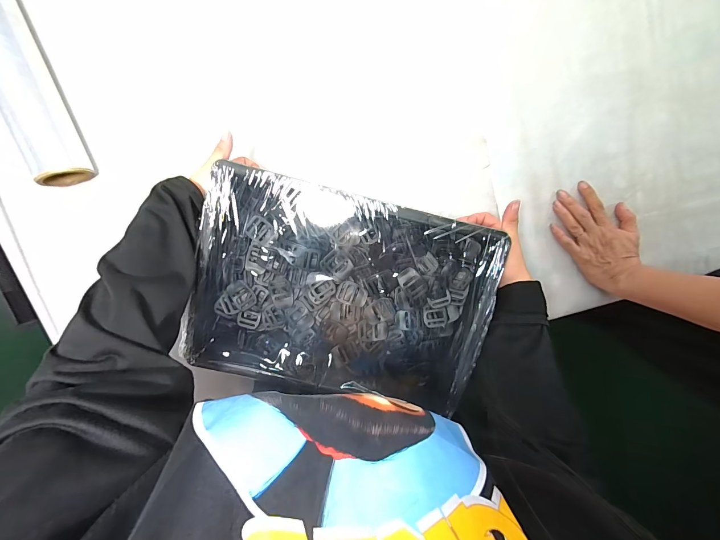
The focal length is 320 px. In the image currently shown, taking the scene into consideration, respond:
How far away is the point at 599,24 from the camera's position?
17.07 inches

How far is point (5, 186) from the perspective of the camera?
18.26 inches

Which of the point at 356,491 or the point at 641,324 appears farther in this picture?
the point at 641,324

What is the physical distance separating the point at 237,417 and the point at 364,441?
0.277 ft

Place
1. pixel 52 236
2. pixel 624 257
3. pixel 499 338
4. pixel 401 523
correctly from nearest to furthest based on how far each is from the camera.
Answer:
pixel 401 523
pixel 499 338
pixel 624 257
pixel 52 236

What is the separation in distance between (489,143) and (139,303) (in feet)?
1.558

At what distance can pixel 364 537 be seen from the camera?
170 millimetres

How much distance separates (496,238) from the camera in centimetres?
35.0

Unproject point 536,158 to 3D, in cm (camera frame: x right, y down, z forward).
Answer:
(26.0, -16.4, 46.6)

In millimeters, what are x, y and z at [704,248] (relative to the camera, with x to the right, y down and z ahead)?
(548, -34, 503)

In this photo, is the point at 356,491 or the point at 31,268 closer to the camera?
the point at 356,491

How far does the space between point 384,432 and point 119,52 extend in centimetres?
68.5

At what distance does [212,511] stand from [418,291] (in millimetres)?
304

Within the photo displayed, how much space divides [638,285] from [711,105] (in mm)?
287

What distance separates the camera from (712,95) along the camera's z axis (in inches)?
17.89

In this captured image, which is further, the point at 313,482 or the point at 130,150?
the point at 130,150

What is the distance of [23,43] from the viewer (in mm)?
398

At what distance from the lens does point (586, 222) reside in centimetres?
46.3

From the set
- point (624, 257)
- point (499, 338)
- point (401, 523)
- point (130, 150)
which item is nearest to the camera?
point (401, 523)

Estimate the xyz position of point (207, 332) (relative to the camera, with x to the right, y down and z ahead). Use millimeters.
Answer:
(-183, 75, 377)

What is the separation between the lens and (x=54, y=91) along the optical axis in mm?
417

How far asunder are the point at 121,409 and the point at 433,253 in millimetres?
332

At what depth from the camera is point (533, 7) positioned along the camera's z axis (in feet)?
1.445
